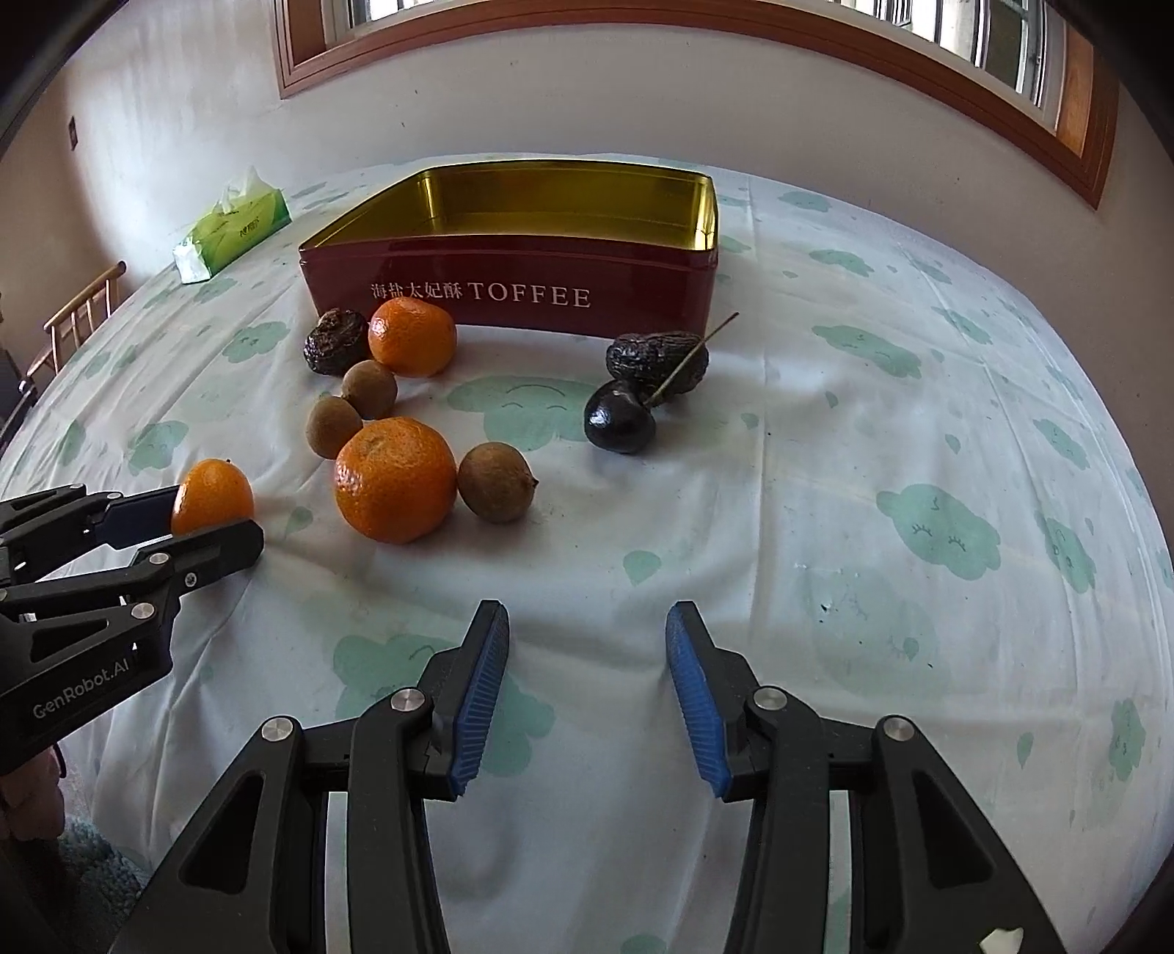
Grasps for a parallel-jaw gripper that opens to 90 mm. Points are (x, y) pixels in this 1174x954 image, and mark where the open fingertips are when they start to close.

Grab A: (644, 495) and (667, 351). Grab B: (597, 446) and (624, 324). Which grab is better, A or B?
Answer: A

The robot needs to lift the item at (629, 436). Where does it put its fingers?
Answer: [[563, 398], [723, 422]]

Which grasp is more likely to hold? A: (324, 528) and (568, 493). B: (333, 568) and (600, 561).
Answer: A

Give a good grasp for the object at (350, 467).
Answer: [[323, 516], [566, 469]]

